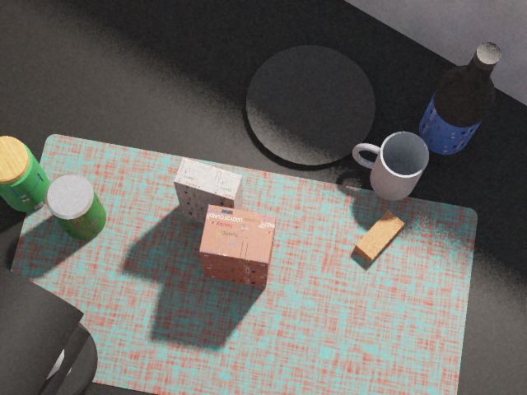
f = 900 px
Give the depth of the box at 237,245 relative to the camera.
Around 1.16 m.
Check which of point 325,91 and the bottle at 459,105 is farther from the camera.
Point 325,91.
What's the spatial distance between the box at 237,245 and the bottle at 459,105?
Around 0.34 m.
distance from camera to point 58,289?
Around 1.31 m.
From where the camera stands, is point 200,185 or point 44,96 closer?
Point 200,185.
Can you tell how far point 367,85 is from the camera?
Around 1.39 m.
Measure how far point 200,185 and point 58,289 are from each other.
Around 0.29 m.
